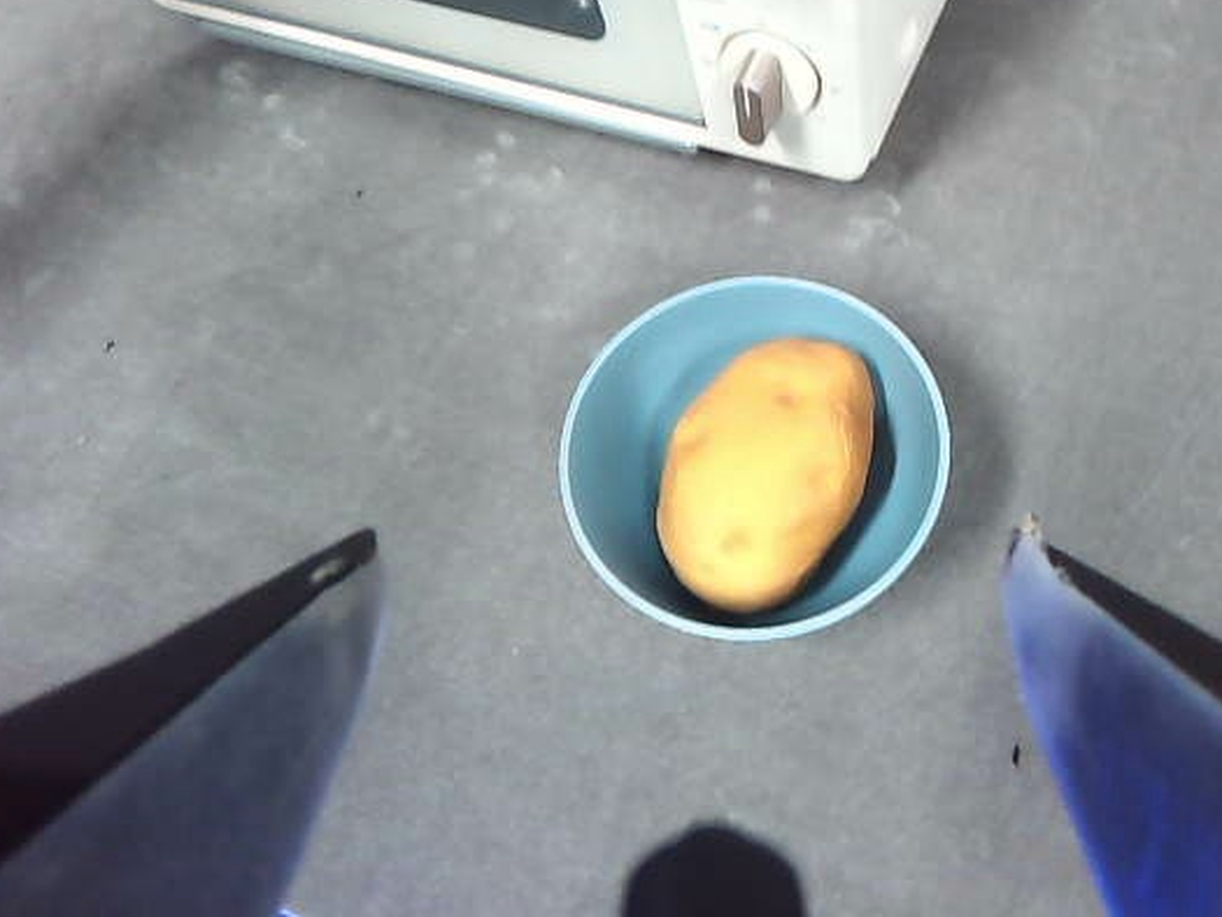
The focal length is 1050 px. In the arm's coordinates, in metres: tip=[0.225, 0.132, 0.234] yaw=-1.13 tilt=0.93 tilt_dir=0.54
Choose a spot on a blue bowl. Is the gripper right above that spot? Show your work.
Blue bowl: pixel (659, 364)
Where the gripper would land: (783, 819)
Gap right in the image ~ -0.036 m
Gap up in the image ~ 0.140 m
Image right, in the arm's axes = (cos(yaw), sin(yaw)) = (cos(-1.13), sin(-1.13)) = (0.427, -0.904)
Image up, in the arm's axes = (-sin(yaw), cos(yaw)) = (0.904, 0.427)
Move = gap right * image right + gap up * image up = -0.036 * (0.427, -0.904) + 0.140 * (0.904, 0.427) = (0.111, 0.092) m
Target = tip + move = (0.225, 0.132) + (0.111, 0.092) = (0.336, 0.224) m
Distance to move = sqrt(0.111**2 + 0.092**2) = 0.144 m
Lined up (within 0.02 m)? 0.144 >= 0.02, so no
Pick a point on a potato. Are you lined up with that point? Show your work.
Potato: pixel (773, 445)
Where the gripper would land: (783, 819)
Gap right in the image ~ 0.004 m
Gap up in the image ~ 0.097 m
Image right, in the arm's axes = (cos(yaw), sin(yaw)) = (cos(-1.13), sin(-1.13)) = (0.427, -0.904)
Image up, in the arm's axes = (-sin(yaw), cos(yaw)) = (0.904, 0.427)
Move = gap right * image right + gap up * image up = 0.004 * (0.427, -0.904) + 0.097 * (0.904, 0.427) = (0.089, 0.038) m
Target = tip + move = (0.225, 0.132) + (0.089, 0.038) = (0.314, 0.170) m
Distance to move = sqrt(0.089**2 + 0.038**2) = 0.097 m
Lined up (within 0.02 m)? 0.097 >= 0.02, so no
